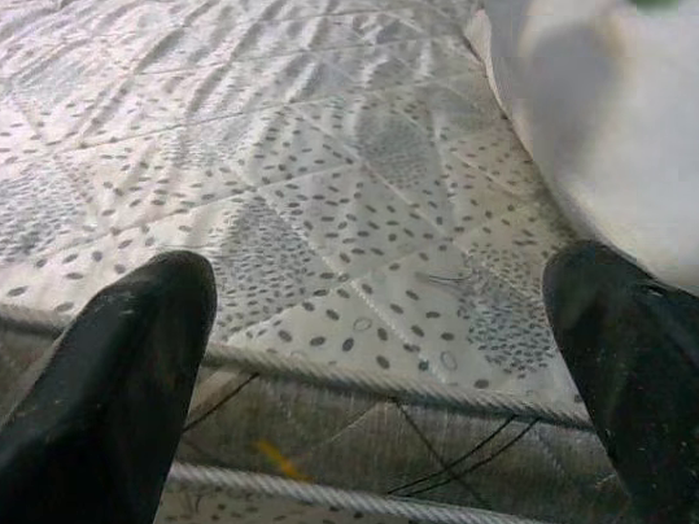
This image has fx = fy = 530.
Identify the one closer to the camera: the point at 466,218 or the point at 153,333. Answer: the point at 153,333
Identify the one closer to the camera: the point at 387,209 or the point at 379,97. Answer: the point at 387,209
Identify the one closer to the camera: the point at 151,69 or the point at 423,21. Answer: the point at 151,69
